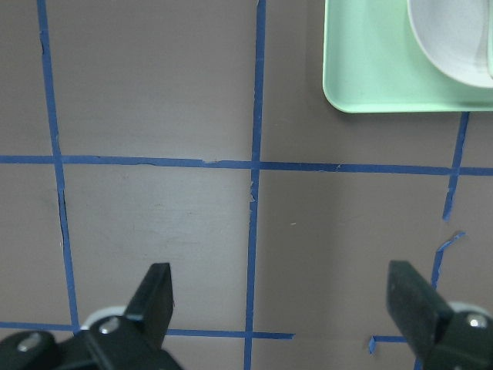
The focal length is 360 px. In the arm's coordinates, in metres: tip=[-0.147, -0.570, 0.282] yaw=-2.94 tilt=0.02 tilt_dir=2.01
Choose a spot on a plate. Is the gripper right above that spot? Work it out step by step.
Plate: at (449, 27)
Going straight down, the gripper lands at: (266, 163)
Error right in the picture ≈ 0.199 m
Error up in the picture ≈ 0.147 m
Picture right, in the arm's axes = (cos(yaw), sin(yaw)) = (cos(-2.94), sin(-2.94)) = (-0.980, -0.200)
Picture up, in the arm's axes = (-sin(yaw), cos(yaw)) = (0.200, -0.980)
Move = error right × picture right + error up × picture up = 0.199 × (-0.980, -0.200) + 0.147 × (0.200, -0.980) = (-0.166, -0.184) m
New position = tip + move = (-0.147, -0.570) + (-0.166, -0.184) = (-0.313, -0.754) m
Distance to move = √((-0.166)² + (-0.184)²) = 0.248 m
Lined up (within 0.02 m)? 0.248 ≥ 0.02, so no
